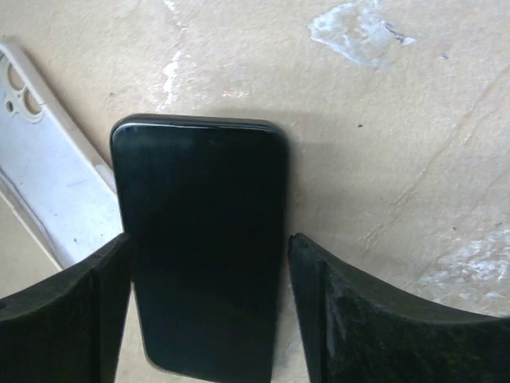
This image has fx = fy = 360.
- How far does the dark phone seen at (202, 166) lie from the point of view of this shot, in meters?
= 0.13
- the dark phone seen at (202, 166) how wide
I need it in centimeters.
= 6
